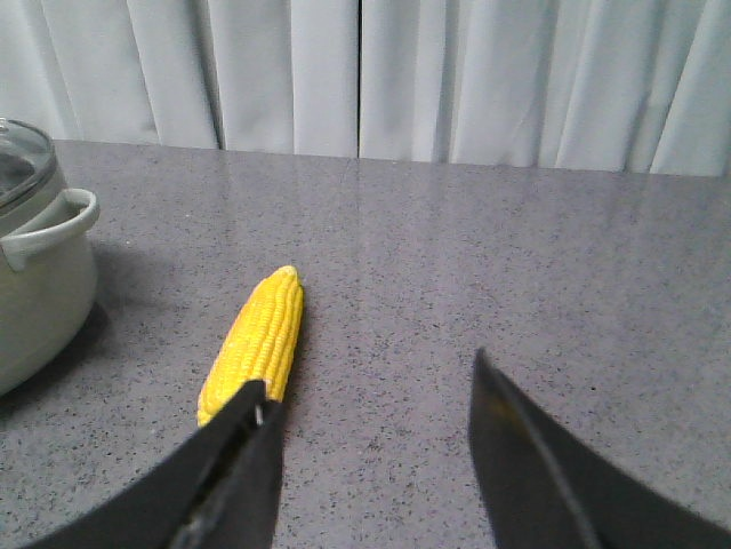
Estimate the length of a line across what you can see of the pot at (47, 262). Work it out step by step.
Real span ≈ 16.0 cm
Edges: (49, 138), (49, 360)
Span in pixels = 360 - 138 = 222 px
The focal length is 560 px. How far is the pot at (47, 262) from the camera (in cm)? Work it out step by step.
Depth = focal length * real span / span in pixels = 560 * 16.0 / 222 = 40.4 cm
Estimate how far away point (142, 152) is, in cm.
78.6
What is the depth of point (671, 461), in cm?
36.2
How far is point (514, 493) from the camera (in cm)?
9.0
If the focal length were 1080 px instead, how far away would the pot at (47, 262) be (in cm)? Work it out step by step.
Depth = focal length * real span / span in pixels = 1080 * 16.0 / 222 = 77.8 cm
